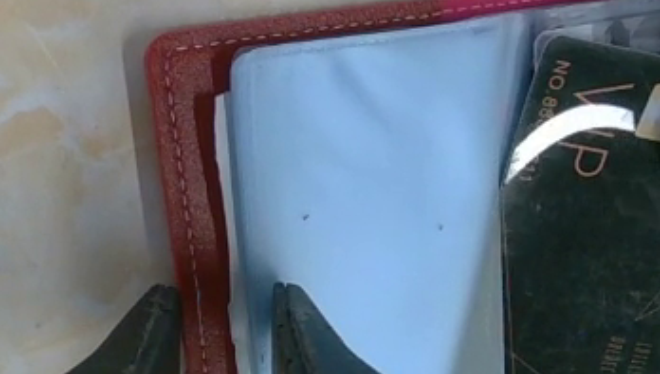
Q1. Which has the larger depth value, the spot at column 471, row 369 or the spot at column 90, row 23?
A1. spot at column 471, row 369

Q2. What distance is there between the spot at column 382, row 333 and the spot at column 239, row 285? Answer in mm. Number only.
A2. 31

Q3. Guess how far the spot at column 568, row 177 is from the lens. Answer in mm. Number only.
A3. 168

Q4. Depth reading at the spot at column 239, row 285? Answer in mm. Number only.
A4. 152

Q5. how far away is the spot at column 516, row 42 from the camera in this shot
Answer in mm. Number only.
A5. 166

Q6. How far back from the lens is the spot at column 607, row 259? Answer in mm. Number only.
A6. 171

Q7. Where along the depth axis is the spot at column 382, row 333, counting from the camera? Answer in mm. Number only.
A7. 163

